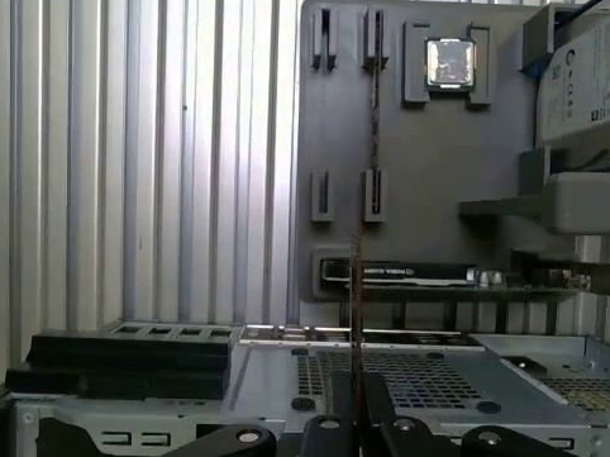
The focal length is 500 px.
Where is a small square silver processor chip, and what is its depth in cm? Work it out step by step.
Location: (449, 56)
Opposite edges: (449, 38), (449, 90)
Size in the image = 90 - 38 = 52 px
Physical size ≈ 3.5 cm
Distance = focal length × physical size / size in the image = 500 × 3.5 / 52 = 33.7 cm
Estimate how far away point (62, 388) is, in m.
0.207
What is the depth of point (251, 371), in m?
0.256
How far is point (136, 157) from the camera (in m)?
0.352
